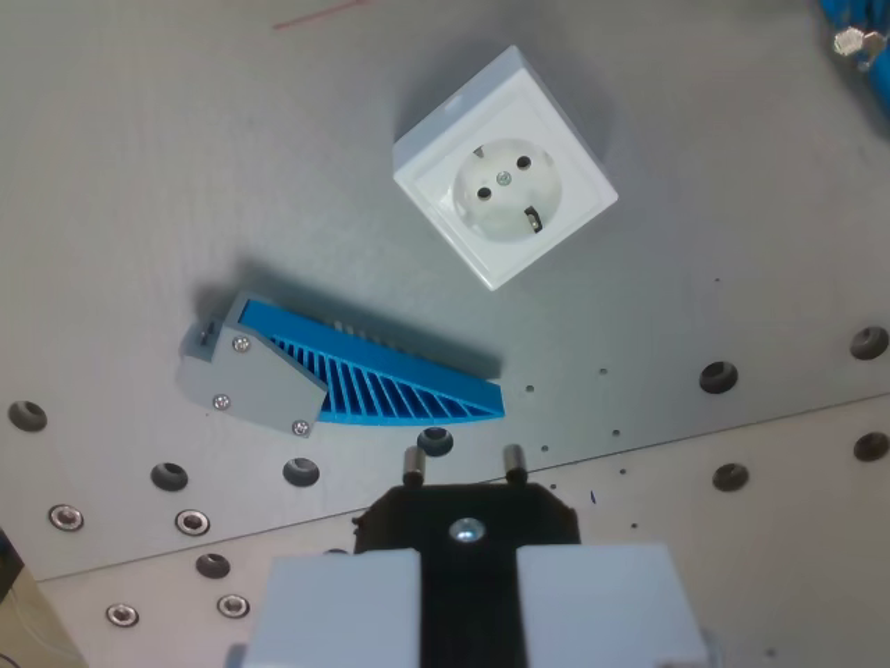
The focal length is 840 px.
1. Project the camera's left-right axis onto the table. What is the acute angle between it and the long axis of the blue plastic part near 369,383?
23°
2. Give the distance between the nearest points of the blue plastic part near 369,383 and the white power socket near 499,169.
0.060 m
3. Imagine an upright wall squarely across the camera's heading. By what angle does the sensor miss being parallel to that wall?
63°
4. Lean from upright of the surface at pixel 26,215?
90°
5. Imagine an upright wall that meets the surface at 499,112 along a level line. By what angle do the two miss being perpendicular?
16°
